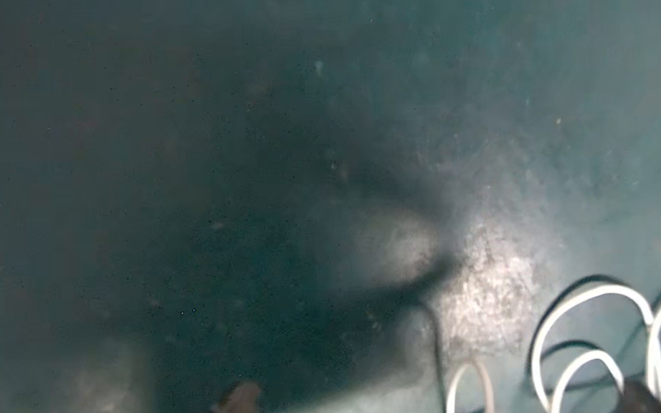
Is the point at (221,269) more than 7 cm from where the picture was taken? yep
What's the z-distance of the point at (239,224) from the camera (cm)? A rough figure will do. 12 cm
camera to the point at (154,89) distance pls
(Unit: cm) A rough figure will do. 11 cm
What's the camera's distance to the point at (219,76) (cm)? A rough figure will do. 11 cm
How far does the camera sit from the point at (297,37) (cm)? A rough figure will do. 11 cm
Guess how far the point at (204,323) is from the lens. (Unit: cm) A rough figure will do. 12 cm
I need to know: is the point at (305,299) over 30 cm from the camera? nope
